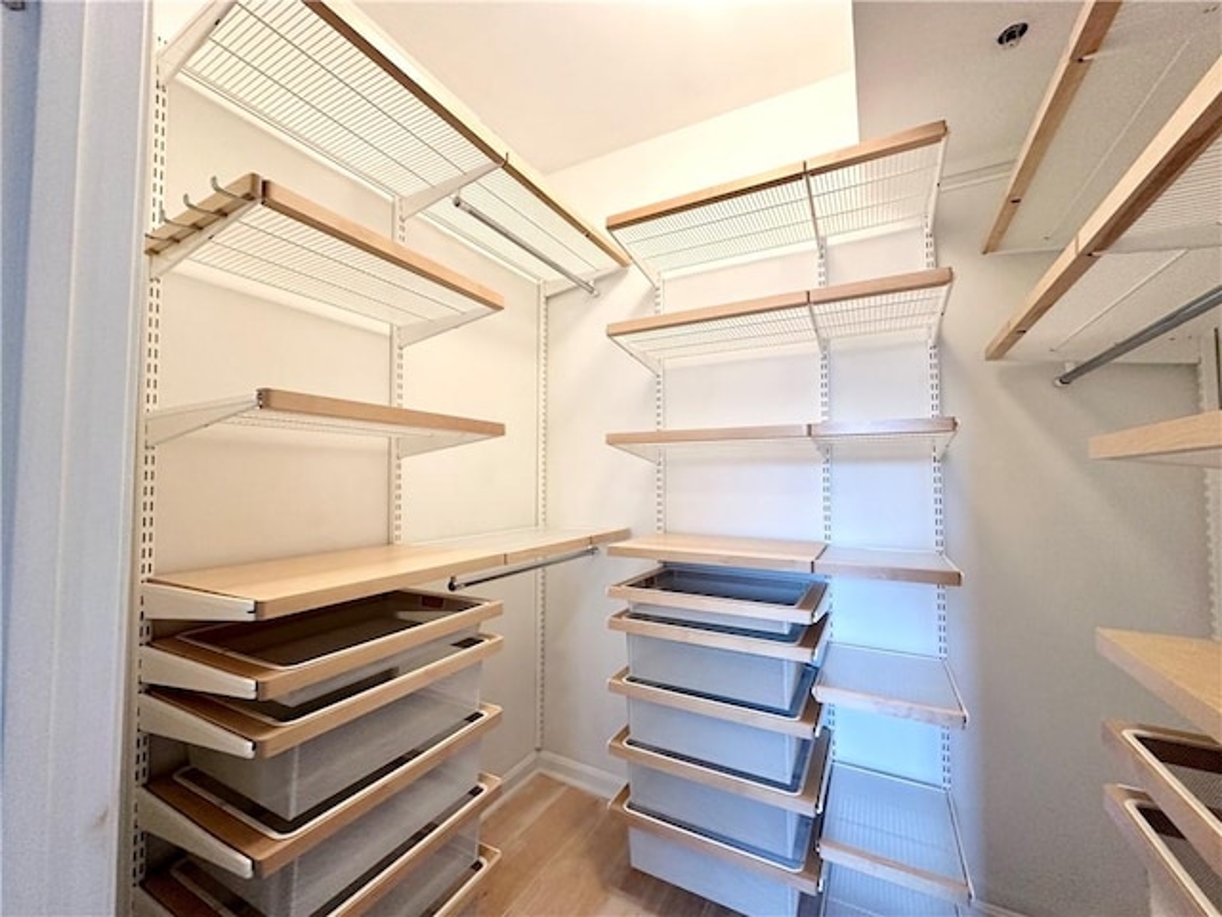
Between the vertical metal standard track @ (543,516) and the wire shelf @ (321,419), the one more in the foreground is the wire shelf.
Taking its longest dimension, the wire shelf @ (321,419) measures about 0.600 m.
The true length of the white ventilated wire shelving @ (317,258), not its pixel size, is 0.657 m.
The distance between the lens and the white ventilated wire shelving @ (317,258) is 1.118 m.
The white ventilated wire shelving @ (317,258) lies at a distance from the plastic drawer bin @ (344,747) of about 0.892 m.
